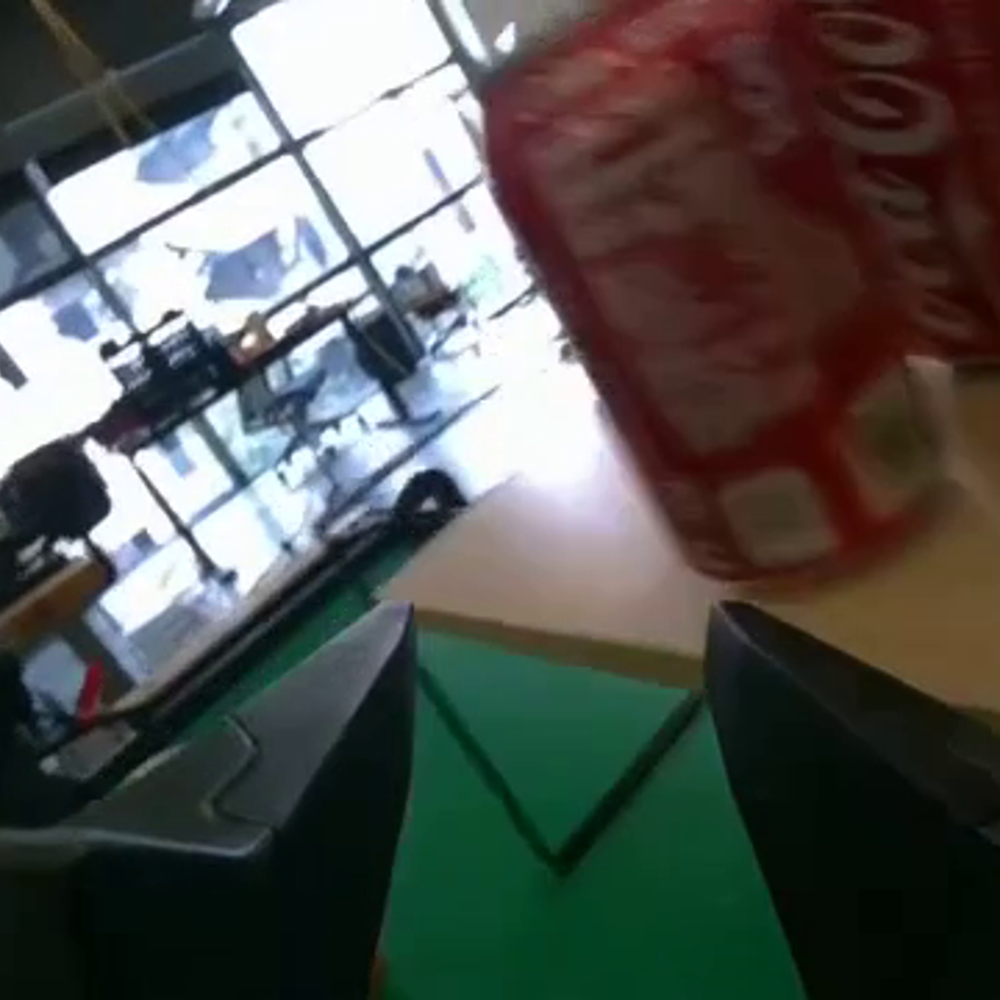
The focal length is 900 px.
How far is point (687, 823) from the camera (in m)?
0.362
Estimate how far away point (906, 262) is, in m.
0.218
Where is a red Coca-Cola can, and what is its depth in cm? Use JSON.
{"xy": [704, 245], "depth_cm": 16.6}
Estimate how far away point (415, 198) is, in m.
3.894
